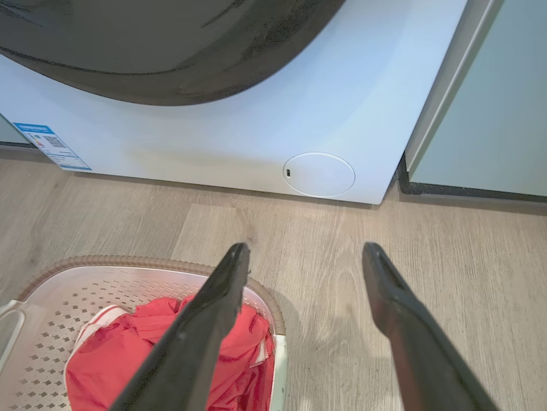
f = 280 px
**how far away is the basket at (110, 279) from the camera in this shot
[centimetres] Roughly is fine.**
36

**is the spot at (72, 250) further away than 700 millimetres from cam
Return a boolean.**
false

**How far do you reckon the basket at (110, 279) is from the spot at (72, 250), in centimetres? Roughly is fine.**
21

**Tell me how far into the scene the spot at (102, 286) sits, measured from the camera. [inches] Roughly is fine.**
14

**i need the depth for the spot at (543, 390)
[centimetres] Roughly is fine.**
34

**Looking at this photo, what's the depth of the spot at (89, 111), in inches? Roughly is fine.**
16

